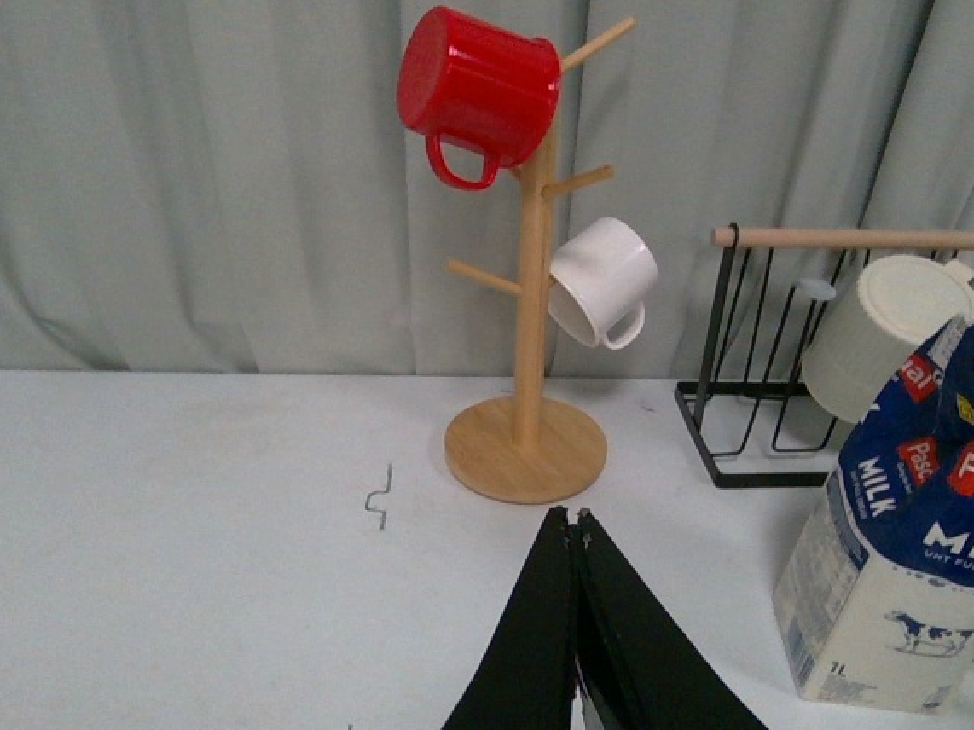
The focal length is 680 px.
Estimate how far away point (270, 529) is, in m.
0.459
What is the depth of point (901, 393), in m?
0.334
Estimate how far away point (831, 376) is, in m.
0.466
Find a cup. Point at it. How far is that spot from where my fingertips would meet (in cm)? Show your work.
Where the fingertips would meet: at (554, 513), depth ≈ 10.2 cm
Cup: at (602, 270), depth ≈ 46.0 cm
Ahead = object depth - fingertip depth = 46.0 - 10.2 = 35.8 cm
Right of the fingertips ≈ 6.4 cm
Down from the fingertips ≈ -8.9 cm
Distance = √(ahead² + right² + down²) = √(35.8² + 6.4² + (-8.9)²) = 37.4 cm
